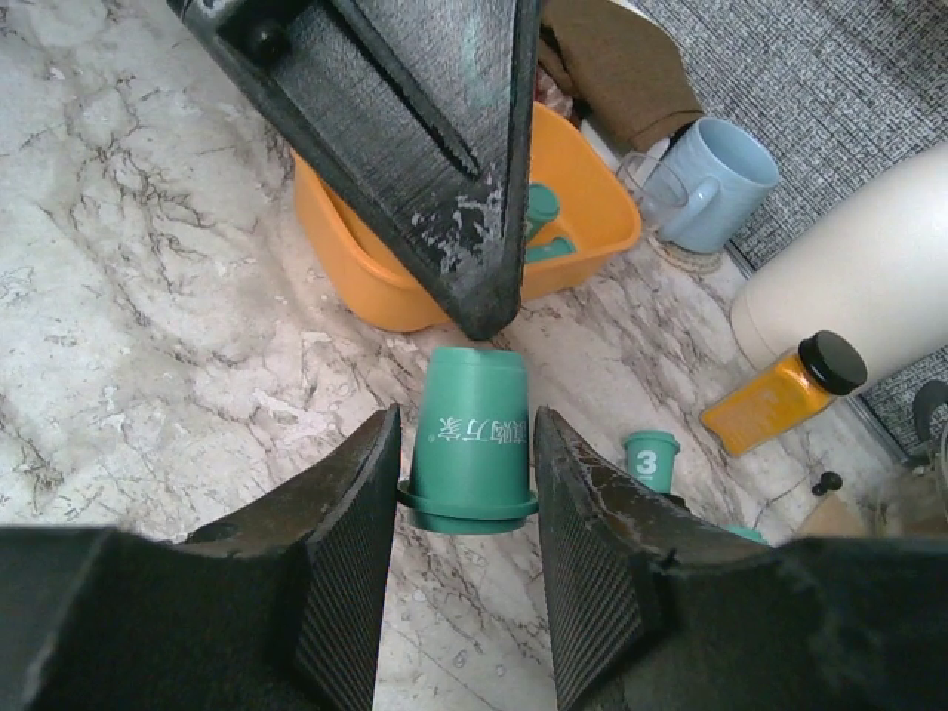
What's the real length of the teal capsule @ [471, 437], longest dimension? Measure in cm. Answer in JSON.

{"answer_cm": 4.2}

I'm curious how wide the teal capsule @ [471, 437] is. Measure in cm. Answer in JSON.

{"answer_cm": 2.7}

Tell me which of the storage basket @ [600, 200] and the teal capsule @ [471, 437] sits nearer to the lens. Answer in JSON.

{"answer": "teal capsule"}

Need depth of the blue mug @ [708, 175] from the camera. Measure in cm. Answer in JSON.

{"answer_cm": 49.4}

